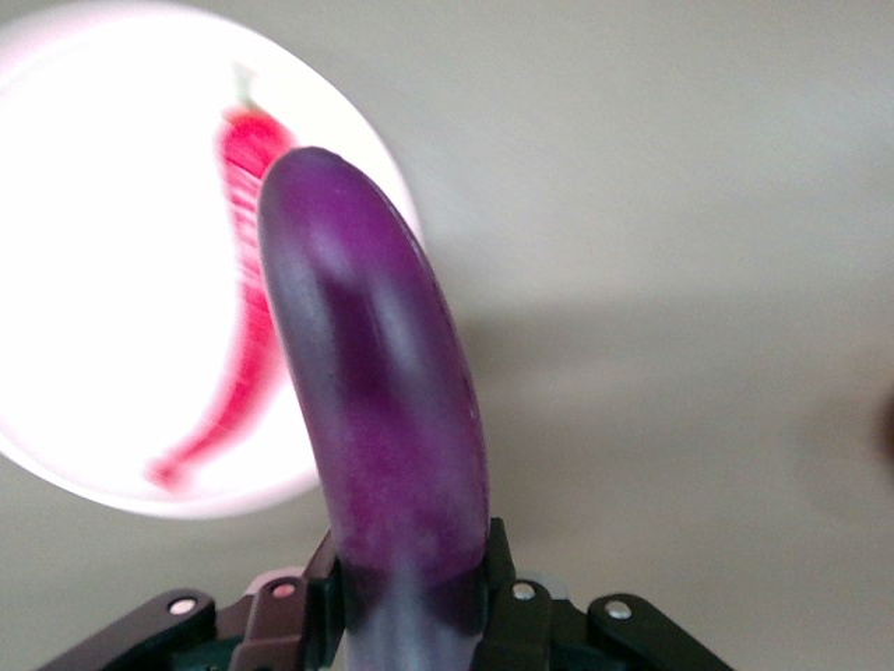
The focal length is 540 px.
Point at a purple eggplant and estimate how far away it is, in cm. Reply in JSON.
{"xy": [365, 325], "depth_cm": 10.0}
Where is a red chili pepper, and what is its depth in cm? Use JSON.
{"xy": [253, 140], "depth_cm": 22.1}
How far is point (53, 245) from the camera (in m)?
0.23
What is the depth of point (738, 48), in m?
0.24
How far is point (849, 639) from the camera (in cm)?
27.7
